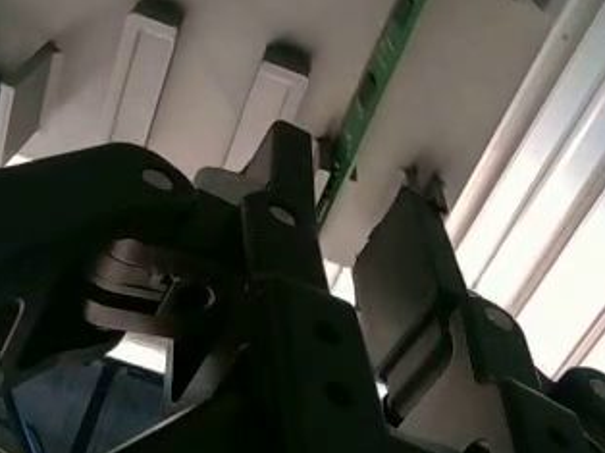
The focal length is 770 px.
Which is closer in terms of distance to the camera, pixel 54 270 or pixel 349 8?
pixel 54 270

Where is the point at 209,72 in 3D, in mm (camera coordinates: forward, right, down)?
(275, -34, -55)

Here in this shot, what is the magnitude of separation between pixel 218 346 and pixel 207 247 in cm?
1.6

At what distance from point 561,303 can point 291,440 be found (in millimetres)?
279

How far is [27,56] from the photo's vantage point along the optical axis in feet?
0.905

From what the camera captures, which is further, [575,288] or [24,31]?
[575,288]

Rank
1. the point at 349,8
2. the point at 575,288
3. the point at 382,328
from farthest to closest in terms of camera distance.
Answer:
1. the point at 575,288
2. the point at 349,8
3. the point at 382,328

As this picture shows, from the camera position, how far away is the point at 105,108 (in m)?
0.275

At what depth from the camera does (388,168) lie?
0.960ft

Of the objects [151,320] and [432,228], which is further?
[432,228]

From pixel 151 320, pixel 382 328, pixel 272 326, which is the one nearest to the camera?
pixel 272 326

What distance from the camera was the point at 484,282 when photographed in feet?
1.074

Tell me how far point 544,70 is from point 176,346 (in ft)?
0.691

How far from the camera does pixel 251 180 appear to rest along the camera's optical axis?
136 millimetres

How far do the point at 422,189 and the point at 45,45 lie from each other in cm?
14.9

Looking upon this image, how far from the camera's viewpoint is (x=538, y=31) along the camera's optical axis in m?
0.265

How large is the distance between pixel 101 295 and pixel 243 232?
0.023m

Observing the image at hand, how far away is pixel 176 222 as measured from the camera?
11.0 cm

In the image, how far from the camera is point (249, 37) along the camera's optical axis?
0.881ft

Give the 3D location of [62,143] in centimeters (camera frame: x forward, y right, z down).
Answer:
(29.3, -9.2, -3.2)

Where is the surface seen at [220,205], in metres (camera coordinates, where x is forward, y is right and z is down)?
(0.118, -0.013, -0.003)

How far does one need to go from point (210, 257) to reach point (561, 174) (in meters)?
0.221

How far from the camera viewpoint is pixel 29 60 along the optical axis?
10.23 inches
